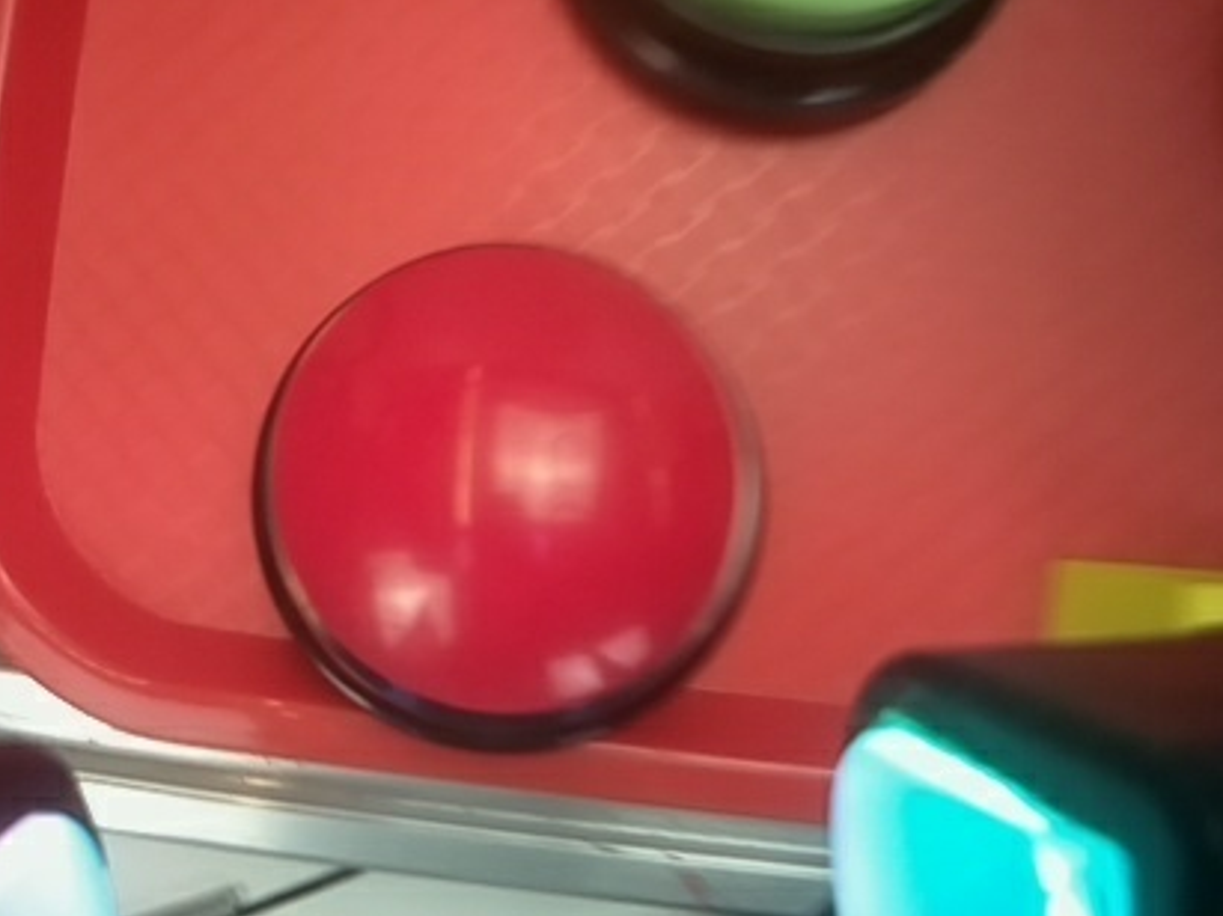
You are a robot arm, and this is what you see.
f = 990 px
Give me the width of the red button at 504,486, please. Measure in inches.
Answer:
Just about 2.9 in.
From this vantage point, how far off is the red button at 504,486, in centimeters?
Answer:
The depth is 14.1 cm.
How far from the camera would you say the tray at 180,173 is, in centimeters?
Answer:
The camera is 18.2 cm from the tray at 180,173.
